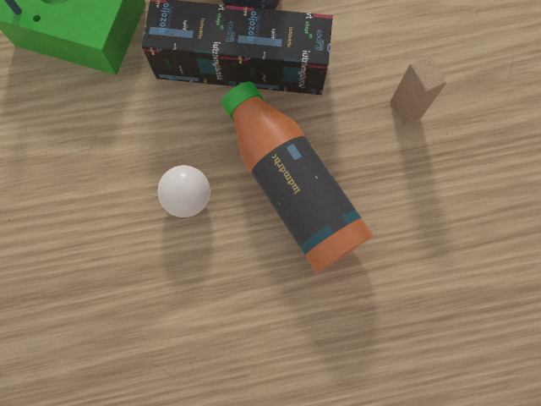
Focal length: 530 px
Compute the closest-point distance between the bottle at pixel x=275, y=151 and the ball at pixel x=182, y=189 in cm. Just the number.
3.1
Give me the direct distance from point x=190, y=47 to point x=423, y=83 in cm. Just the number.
17.2
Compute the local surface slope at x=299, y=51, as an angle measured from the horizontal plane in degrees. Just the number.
0
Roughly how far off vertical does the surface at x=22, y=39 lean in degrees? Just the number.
0
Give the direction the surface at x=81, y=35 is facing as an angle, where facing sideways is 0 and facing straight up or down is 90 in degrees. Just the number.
90
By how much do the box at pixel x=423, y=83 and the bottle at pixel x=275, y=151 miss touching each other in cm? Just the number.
8.1
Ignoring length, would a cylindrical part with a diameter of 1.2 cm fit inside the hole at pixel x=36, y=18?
no
